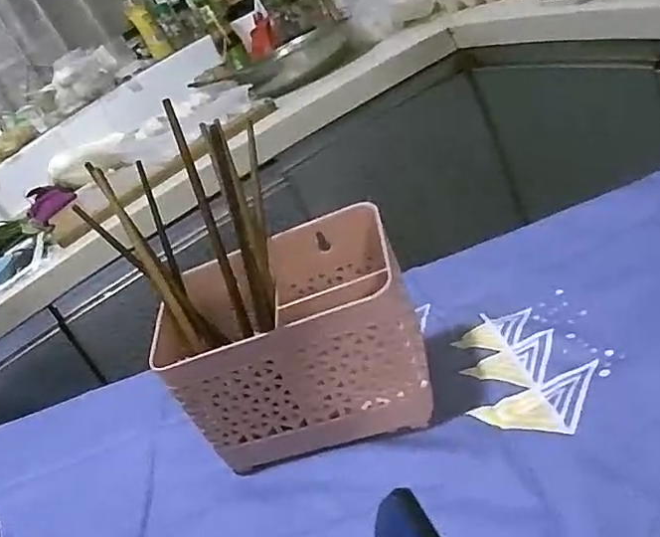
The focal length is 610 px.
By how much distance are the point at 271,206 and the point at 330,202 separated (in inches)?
3.56

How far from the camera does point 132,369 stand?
0.826m

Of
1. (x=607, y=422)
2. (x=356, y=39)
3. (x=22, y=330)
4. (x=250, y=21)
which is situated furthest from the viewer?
(x=250, y=21)

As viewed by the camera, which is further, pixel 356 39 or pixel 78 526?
pixel 356 39

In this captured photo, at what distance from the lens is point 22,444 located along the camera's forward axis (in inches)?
23.27

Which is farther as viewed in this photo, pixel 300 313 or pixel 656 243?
pixel 656 243

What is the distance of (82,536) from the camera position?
41.0 cm

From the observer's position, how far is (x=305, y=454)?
399 mm

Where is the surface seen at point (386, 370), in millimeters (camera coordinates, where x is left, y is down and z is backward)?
(-34, 59, -358)

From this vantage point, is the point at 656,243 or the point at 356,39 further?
the point at 356,39

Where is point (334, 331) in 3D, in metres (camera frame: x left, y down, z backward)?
(-0.003, 0.035, -0.345)

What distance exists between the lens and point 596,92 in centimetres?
73.5

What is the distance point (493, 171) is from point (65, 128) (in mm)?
850

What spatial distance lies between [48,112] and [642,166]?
3.725ft

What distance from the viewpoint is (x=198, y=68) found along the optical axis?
1.264 m

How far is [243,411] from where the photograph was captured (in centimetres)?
37.9

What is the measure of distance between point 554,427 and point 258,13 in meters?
1.126

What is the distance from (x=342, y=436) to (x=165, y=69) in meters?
1.072

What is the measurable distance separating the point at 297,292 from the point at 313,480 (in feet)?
0.432

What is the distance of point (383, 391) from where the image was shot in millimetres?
367

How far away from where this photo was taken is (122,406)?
56.8 centimetres

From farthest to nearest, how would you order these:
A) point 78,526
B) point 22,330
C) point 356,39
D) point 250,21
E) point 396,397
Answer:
point 250,21 → point 356,39 → point 22,330 → point 78,526 → point 396,397

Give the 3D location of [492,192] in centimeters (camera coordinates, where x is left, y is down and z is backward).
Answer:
(-28.0, -13.2, -101.8)
